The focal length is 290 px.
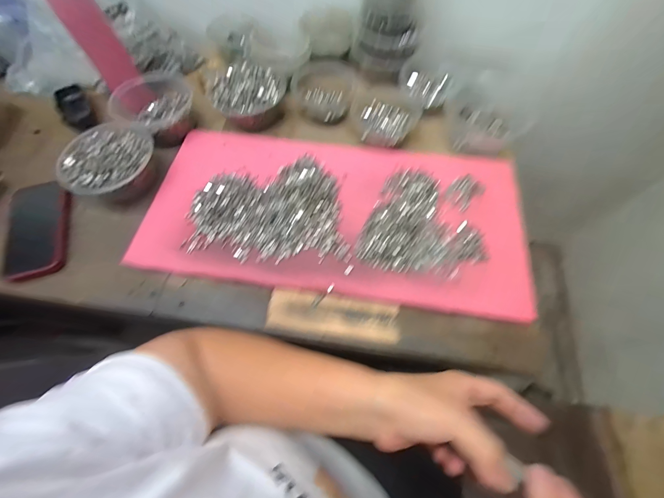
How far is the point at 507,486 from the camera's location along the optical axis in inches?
7.72

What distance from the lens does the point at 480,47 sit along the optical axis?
61.5 cm

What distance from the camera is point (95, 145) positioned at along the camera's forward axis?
1.423 ft

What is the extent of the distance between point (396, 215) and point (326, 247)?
116 mm

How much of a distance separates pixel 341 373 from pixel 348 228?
0.719 feet

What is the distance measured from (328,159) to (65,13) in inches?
17.92

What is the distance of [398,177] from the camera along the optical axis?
18.99 inches

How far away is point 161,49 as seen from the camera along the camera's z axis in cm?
57.1

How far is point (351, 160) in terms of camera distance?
50.0 cm

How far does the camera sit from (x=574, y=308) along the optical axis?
1.02m

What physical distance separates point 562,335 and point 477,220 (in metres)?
0.92

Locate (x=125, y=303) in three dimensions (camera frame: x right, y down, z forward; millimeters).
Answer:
(-281, 74, 394)

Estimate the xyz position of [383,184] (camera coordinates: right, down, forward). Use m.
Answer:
(0.084, -0.107, 0.479)

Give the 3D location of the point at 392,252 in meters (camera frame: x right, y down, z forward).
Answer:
(0.087, 0.005, 0.415)

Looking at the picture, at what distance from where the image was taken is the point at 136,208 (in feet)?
1.56

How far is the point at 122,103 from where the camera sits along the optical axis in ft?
1.70

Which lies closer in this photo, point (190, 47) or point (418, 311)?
point (418, 311)

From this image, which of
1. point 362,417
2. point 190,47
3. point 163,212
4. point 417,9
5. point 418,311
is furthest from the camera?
point 190,47

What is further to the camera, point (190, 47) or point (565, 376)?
point (565, 376)

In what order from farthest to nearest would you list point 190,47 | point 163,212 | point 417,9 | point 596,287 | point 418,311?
1. point 596,287
2. point 190,47
3. point 417,9
4. point 163,212
5. point 418,311

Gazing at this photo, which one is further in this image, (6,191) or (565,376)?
(565,376)

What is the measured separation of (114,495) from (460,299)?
387 mm

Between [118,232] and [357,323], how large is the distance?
1.346ft
